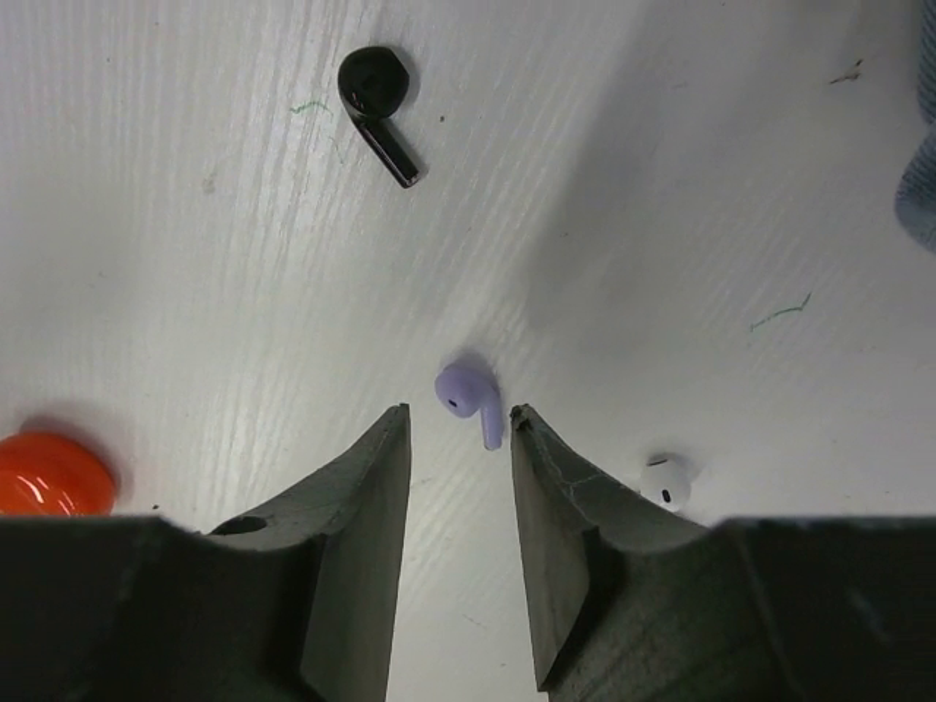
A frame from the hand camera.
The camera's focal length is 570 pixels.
<question>How far sideways must you move the gripper to be aligned with the white earbud located at (664, 478)? No need to be exact. Don't use digits.</question>
<answer>Right by seven centimetres.</answer>
<question>Quick one: fingertip distance to the black earbud located at (372, 73)? No need to be exact. Don't use digits.</question>
<answer>Nine centimetres.</answer>
<question>Could you estimate how far the white earbud located at (664, 478) is from the camera? No need to be exact. Don't use digits.</question>
<answer>Eighteen centimetres.</answer>
